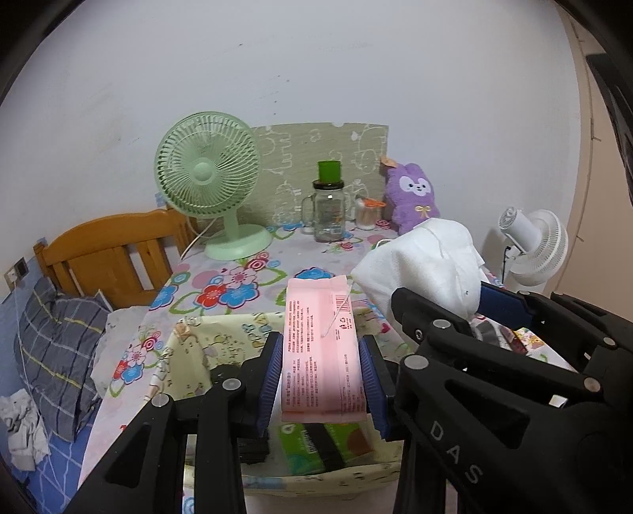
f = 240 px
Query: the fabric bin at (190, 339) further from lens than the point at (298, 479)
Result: Yes.
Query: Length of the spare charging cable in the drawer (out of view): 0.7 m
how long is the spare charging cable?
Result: 0.7 m
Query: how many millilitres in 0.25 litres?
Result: 250 ml
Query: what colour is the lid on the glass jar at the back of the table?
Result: The jar's lid is green.
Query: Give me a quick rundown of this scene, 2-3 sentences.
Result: A black gripper is holding a pink packet with printed text over a patterned fabric-lined bin on a table with a floral cover. Behind it are a fan, a glass jar, a plush toy and a bunched white cloth. A wooden headboard and some rumpled bedding are off to the left, and a second fan is on the right.
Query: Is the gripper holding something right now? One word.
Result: Yes
